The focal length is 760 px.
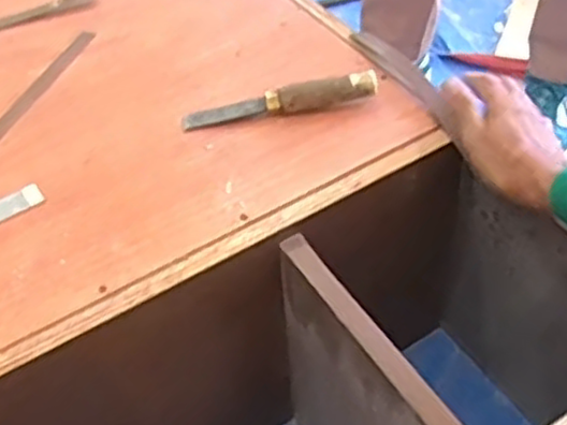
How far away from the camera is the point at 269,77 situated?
2.780 ft

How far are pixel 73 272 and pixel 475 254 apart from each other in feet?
1.416

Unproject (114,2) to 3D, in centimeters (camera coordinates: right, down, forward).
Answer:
(-21.7, -26.9, 95.7)

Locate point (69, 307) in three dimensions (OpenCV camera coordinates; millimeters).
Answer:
(-181, 80, 649)

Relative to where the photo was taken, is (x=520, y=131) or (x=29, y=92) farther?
(x=29, y=92)

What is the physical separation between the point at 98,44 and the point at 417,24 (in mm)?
549

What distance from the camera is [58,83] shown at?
839 mm

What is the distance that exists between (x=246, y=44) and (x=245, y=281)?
0.935 ft

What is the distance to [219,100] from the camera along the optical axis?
0.820 meters

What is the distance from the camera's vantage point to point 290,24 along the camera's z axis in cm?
91.8

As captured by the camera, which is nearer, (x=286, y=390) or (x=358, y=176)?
(x=358, y=176)

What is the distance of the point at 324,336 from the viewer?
70.7 cm

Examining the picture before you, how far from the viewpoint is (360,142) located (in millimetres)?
776

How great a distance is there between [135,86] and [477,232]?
405 mm

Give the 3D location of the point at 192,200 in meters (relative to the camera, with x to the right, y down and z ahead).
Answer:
(-0.086, -0.012, 0.722)

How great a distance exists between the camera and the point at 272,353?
2.884ft

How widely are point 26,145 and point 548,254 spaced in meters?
0.534

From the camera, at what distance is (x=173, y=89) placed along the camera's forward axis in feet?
2.746

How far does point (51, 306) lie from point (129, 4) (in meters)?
0.459

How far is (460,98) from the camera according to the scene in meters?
0.702

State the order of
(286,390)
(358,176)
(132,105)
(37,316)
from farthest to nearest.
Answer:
(286,390)
(132,105)
(358,176)
(37,316)

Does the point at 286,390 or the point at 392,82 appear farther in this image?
the point at 286,390

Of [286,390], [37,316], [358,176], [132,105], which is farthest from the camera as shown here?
[286,390]
